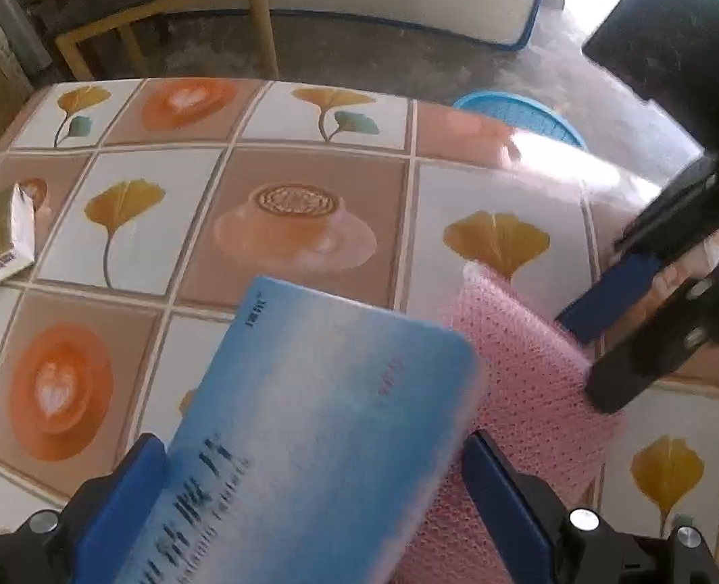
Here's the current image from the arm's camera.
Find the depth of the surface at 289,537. Around 8.6cm.
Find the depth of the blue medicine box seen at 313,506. Around 8.9cm.
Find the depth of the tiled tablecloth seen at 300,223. Around 19.0cm.
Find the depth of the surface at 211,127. Around 22.2cm.
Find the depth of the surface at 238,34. Around 108.3cm.
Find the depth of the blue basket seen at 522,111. Around 65.3cm.
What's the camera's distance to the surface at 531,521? Around 7.1cm.
